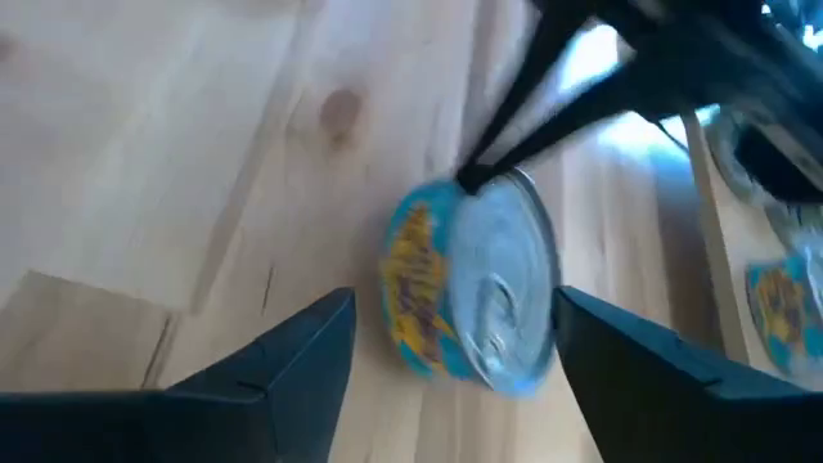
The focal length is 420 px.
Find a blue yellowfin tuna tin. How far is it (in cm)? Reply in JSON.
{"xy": [470, 269], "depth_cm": 13.7}
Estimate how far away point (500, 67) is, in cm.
27.6
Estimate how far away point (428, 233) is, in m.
0.139
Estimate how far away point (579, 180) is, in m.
0.289
